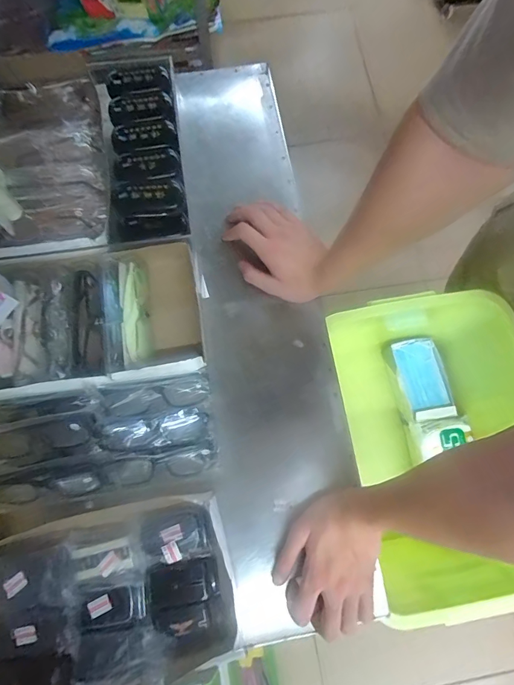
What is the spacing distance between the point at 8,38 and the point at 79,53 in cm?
19.8

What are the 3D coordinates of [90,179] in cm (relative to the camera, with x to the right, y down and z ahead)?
(-22.5, -22.1, 51.6)

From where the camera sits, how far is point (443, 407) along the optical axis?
84.5 centimetres

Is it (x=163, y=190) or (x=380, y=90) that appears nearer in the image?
(x=163, y=190)

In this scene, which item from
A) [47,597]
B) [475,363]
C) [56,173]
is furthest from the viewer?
[475,363]

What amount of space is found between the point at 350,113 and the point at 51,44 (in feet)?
4.401

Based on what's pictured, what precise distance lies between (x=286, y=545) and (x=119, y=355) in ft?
1.007

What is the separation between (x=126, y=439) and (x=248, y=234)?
0.981ft

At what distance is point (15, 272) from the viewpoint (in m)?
0.476

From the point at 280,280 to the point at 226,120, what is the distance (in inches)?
10.87

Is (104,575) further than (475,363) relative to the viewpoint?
No

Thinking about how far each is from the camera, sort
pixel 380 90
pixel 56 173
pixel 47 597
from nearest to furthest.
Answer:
pixel 47 597 < pixel 56 173 < pixel 380 90

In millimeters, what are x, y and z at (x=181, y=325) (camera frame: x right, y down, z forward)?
(-108, -24, 543)

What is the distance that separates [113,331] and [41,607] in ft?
1.015

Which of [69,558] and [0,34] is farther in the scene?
[0,34]

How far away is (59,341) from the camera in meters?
0.473

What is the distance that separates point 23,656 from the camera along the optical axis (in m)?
0.396

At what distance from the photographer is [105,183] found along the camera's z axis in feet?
1.696

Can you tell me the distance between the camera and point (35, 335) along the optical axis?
0.474 metres

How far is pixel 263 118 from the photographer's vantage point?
1.924ft

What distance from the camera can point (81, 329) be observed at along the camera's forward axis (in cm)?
48.5

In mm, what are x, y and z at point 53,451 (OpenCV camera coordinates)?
(-234, 126, 439)

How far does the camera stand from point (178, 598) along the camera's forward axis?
44.2cm
